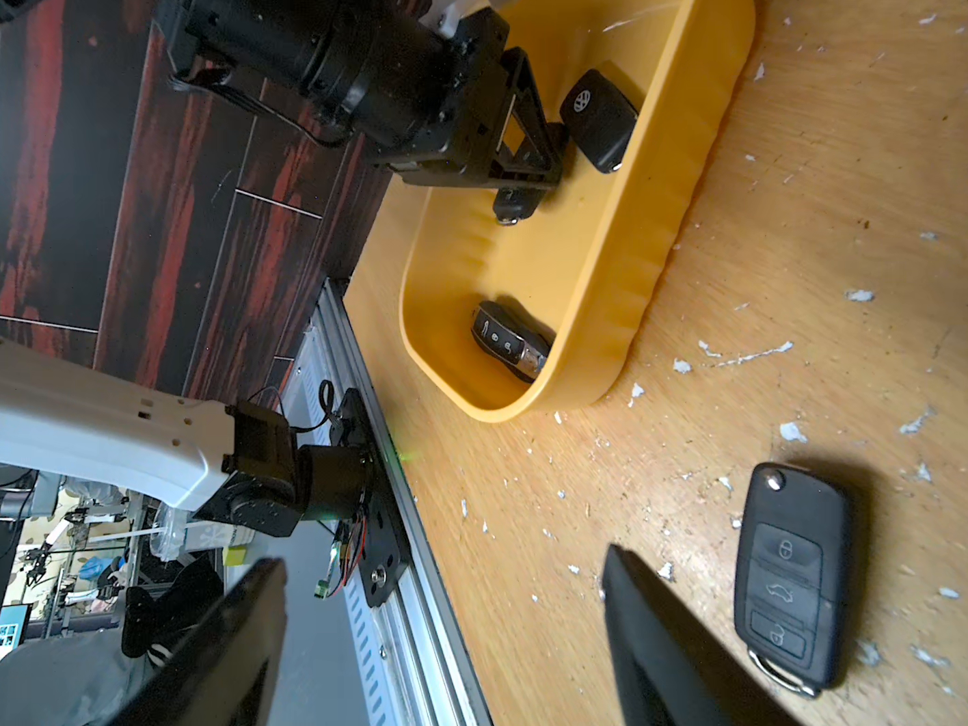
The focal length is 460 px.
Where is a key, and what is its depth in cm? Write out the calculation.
Location: (796, 530)
Opposite edges: (779, 684), (806, 471)
Size in the image = √((806 - 779)² + (684 - 471)²) = 215 px
True size ≈ 7.3 cm
Distance = focal length · true size / size in the image = 460 · 7.3 / 215 = 15.6 cm
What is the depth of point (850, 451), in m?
0.162
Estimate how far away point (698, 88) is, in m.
0.202
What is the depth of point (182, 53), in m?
0.182
